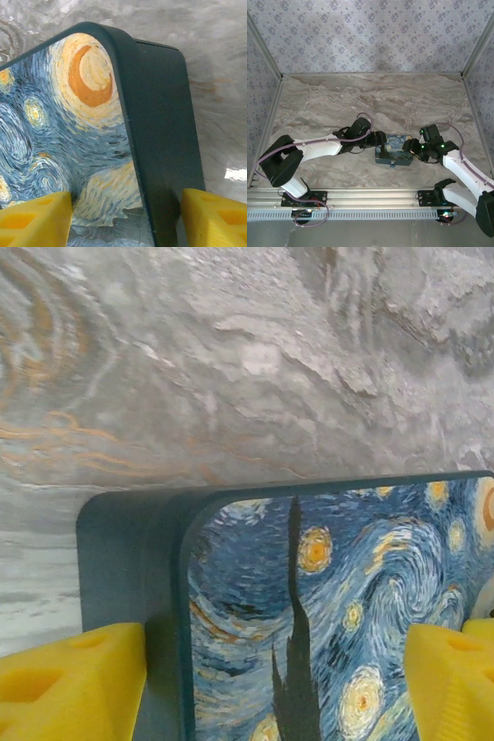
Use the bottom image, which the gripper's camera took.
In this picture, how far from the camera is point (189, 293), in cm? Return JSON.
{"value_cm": 16.5}

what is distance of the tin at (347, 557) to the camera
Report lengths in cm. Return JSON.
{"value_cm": 11.3}

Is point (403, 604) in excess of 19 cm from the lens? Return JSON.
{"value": false}

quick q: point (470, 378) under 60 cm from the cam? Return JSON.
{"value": true}

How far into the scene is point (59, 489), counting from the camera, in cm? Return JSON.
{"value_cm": 13.7}

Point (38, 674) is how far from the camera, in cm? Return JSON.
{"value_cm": 7.3}

